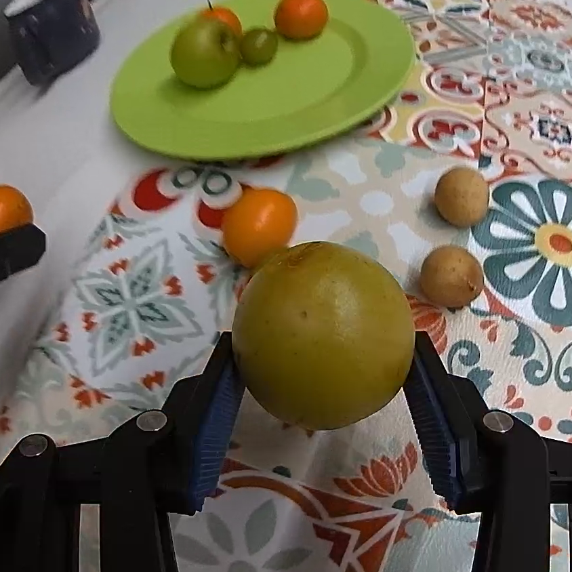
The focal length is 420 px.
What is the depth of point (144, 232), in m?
0.21
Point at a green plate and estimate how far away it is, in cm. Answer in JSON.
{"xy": [323, 85], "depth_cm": 26.5}
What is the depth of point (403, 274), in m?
0.19
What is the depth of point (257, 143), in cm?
21.8
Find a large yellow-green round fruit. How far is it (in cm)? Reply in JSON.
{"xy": [323, 333], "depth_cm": 8.6}
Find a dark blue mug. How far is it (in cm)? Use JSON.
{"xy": [52, 21], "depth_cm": 28.9}
